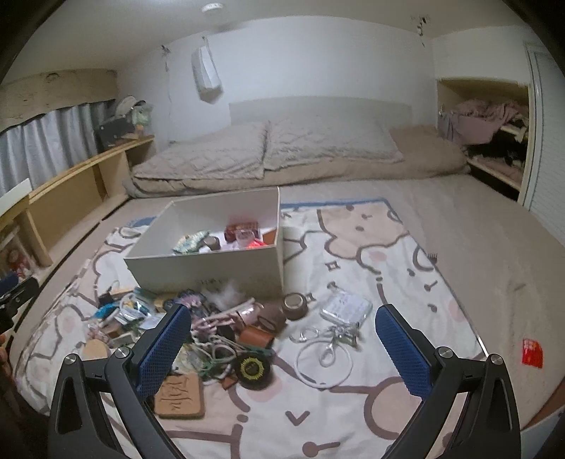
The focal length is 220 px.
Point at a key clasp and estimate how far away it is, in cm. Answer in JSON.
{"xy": [325, 357], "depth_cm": 27.2}
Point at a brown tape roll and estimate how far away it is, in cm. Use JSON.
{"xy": [295, 305], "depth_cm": 33.2}
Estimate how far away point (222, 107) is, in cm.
108.6
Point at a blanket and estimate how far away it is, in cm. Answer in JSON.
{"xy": [371, 275], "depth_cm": 39.4}
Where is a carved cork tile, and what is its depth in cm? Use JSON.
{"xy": [180, 395], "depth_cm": 21.0}
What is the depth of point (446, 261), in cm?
40.2
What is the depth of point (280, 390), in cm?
23.5
